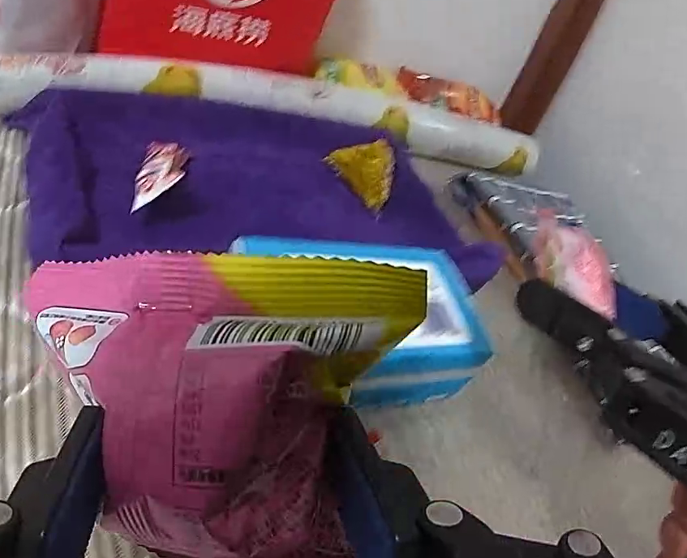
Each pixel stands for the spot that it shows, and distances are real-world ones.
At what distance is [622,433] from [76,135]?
39.7 centimetres

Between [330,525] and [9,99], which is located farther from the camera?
[9,99]

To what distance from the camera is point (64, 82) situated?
0.34 metres

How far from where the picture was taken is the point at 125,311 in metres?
0.10

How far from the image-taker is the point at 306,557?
0.10 meters

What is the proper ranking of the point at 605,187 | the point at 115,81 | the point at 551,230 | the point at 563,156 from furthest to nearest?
the point at 563,156, the point at 605,187, the point at 115,81, the point at 551,230

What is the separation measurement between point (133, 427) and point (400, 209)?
403 mm

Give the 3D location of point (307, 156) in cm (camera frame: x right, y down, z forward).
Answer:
(-3.3, -12.0, 47.8)

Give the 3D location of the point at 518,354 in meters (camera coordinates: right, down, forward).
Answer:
(0.158, 0.064, 0.422)

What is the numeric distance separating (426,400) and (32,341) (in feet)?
0.81

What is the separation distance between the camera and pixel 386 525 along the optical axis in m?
0.07

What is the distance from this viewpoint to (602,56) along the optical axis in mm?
704

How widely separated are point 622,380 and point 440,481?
0.18 metres

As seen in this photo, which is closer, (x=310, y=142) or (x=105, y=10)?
(x=105, y=10)

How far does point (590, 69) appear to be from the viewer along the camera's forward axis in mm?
728

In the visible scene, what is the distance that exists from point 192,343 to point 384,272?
0.04 m

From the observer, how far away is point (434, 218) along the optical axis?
1.481 feet

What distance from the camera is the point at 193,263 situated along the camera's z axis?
9.7 centimetres

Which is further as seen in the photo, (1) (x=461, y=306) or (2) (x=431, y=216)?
(2) (x=431, y=216)

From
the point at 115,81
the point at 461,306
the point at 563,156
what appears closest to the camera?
the point at 461,306

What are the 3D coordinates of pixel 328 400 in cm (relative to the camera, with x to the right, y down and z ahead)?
(-0.3, 2.7, 10.9)

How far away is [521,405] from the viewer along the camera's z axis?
37.6 cm

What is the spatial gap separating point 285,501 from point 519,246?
45.9 centimetres
